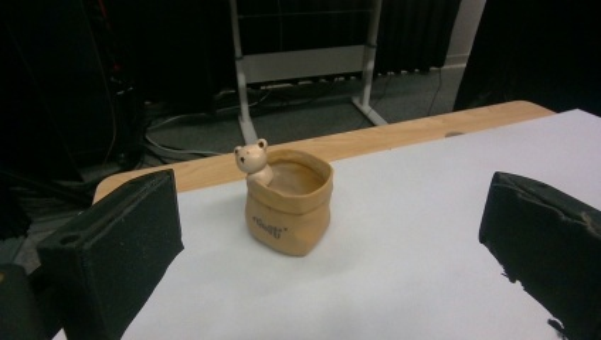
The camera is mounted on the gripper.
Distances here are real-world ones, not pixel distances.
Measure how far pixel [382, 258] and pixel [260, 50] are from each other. Measured in 3D, the distance from pixel [382, 258] to pixel [260, 50] is 172.4 cm.
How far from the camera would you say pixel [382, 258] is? Pixel [382, 258] lies at roughly 29.4 cm from the camera.
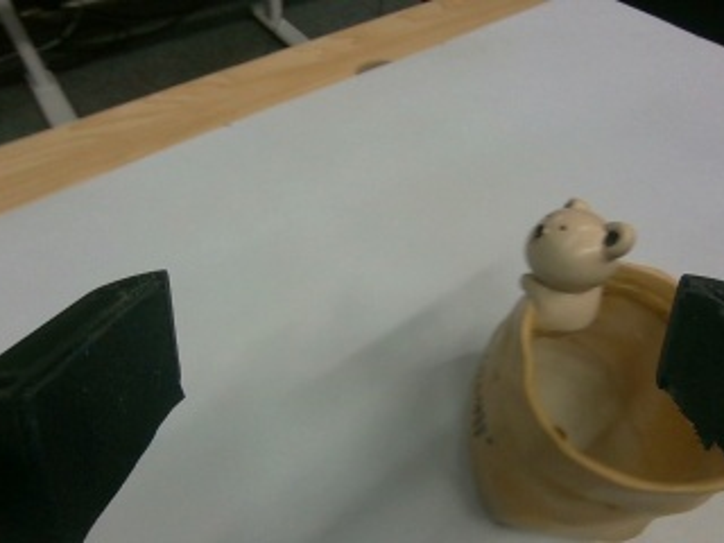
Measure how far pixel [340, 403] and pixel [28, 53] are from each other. Measured in 3D, the distance from pixel [340, 403] to pixel [28, 53] is 157.5 cm.
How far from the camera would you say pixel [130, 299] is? Pixel [130, 299] lies at roughly 7.6 cm from the camera.
